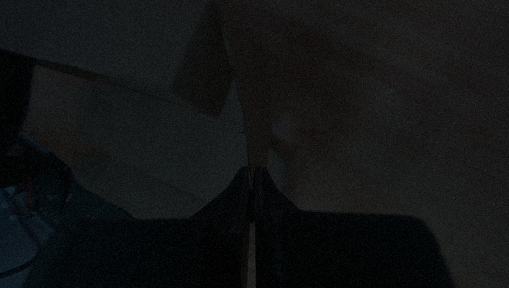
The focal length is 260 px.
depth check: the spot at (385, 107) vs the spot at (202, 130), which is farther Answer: spot at (202, 130)
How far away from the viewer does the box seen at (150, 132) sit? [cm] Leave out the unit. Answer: 27.4
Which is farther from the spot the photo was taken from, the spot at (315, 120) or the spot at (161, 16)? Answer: spot at (315, 120)
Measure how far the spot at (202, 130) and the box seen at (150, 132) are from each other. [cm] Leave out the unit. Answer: 6.7
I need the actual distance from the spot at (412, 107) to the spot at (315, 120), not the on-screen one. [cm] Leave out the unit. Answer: 6.8
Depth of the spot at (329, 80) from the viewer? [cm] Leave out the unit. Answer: 19.6
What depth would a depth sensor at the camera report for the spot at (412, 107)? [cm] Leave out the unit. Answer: 17.9
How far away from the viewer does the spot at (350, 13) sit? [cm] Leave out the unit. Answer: 18.1
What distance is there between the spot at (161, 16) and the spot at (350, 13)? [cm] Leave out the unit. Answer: 13.0
